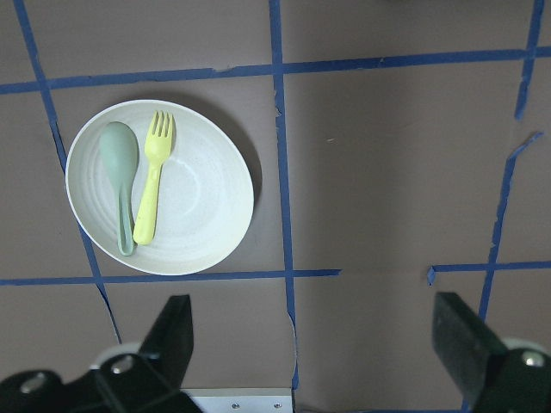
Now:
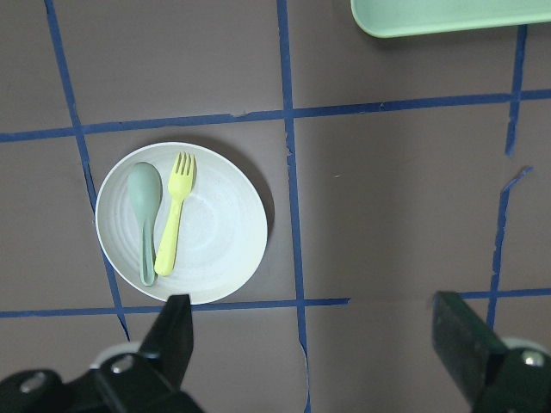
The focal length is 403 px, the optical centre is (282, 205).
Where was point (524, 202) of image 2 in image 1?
[531, 171]
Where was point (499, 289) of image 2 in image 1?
[498, 261]
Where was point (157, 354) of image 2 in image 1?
on the gripper
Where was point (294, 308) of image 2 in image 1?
[283, 279]
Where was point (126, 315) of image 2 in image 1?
[105, 284]
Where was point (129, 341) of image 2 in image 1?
[110, 311]
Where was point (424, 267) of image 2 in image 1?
[420, 238]
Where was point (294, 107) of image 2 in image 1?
[284, 61]
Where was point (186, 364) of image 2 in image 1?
on the gripper
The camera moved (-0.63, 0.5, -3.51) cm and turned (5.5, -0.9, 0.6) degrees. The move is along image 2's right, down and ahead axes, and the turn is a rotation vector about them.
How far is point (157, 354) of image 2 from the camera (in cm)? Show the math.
Same point in image 1: it moves with the camera, so can't triangulate
Estimated depth ≈ 10.8 cm
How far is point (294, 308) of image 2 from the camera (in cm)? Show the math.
Same point in image 1: (283, 279)
Lens distortion: small
Without the rotation = (283, 279) rotated by (-5.5, 0.9, -0.6) degrees = (290, 320)
Shift in y = 320 - 308 = 12 px
Pixels from centre = 320 - 205 = 115 px
Depth = (focal length × move down - pixels from centre × move ahead) / shift = (403 × 0.5 - 115 × (-3.51)) / 12 = (201.5 - (-403.65)) / 12 = 605.15 / 12 = 50.4 cm
